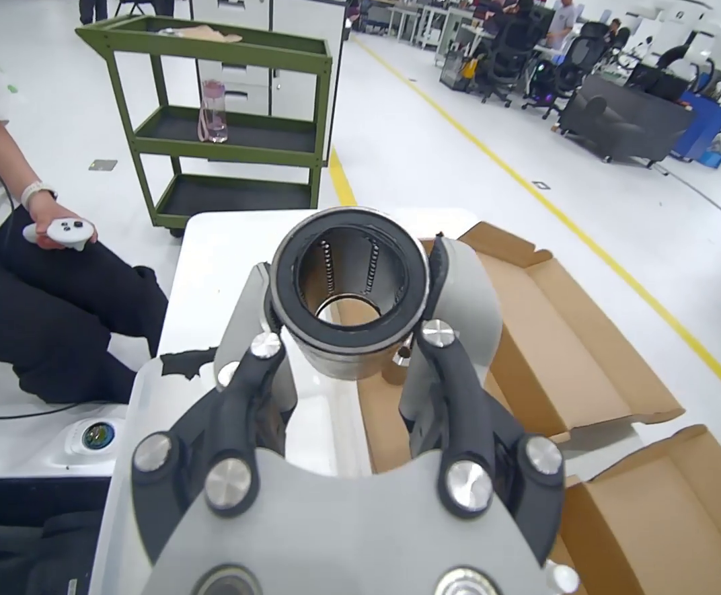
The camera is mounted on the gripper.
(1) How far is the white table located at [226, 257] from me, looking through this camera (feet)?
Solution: Around 1.7 feet
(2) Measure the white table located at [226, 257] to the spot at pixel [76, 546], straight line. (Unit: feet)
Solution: Around 1.8 feet
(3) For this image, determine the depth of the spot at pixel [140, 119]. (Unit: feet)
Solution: Around 6.4 feet
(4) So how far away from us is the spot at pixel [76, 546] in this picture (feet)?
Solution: Around 1.7 feet
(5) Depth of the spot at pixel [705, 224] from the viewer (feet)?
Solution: Around 7.2 feet
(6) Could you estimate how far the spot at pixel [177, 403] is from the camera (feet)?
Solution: Around 1.1 feet
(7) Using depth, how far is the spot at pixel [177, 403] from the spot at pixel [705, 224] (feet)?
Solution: Around 11.3 feet
